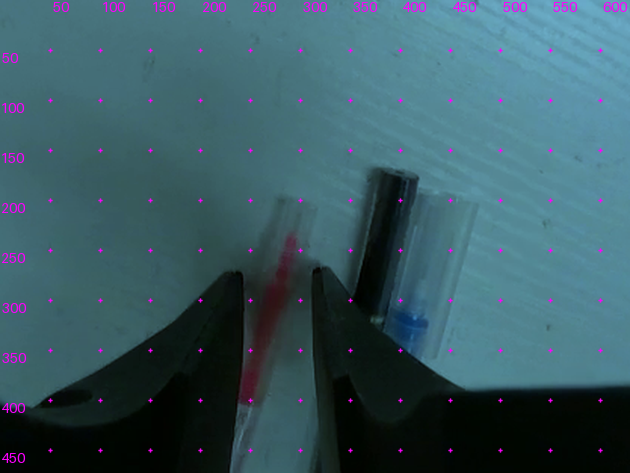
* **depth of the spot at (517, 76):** 5.4 inches.
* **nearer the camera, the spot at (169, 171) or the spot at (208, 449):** The spot at (208, 449).
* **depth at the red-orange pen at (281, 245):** 5.8 inches.
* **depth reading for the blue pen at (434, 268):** 5.8 inches.
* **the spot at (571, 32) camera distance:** 5.3 inches.
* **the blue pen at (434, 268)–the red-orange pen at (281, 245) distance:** 1.5 inches.
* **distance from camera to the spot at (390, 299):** 5.9 inches.
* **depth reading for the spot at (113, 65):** 5.3 inches.
